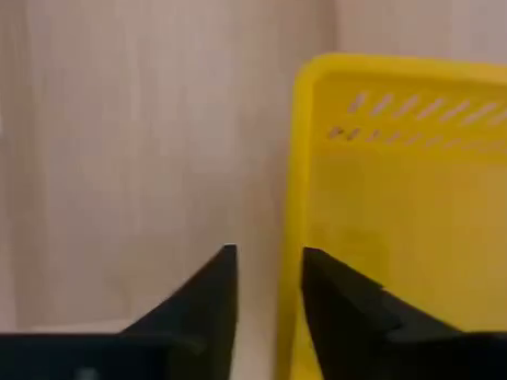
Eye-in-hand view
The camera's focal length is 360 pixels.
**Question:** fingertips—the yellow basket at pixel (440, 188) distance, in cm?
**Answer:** around 7.6 centimetres

